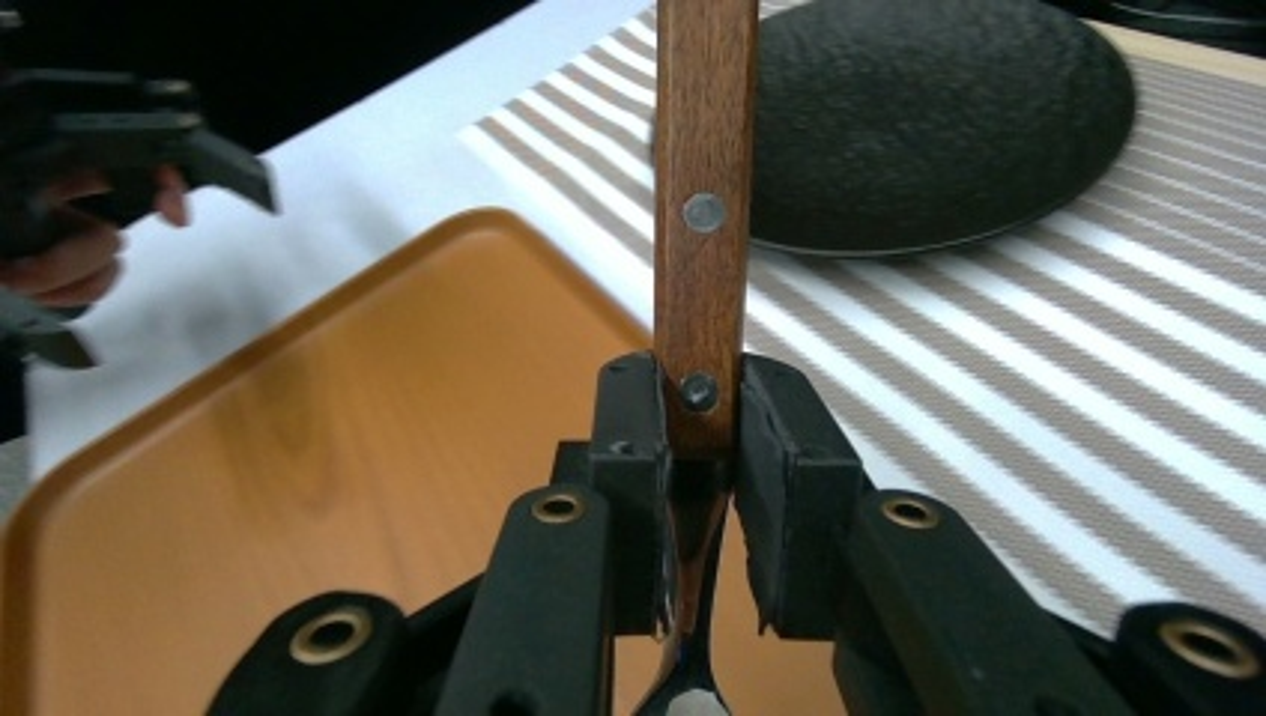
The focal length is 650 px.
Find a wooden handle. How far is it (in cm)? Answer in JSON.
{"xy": [724, 108], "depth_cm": 8.1}
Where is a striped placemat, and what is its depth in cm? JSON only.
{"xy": [1034, 362], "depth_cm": 22.9}
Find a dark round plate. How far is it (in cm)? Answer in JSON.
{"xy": [948, 105], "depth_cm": 31.0}
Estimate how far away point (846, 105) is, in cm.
33.1
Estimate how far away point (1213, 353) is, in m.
0.216
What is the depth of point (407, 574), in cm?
23.4
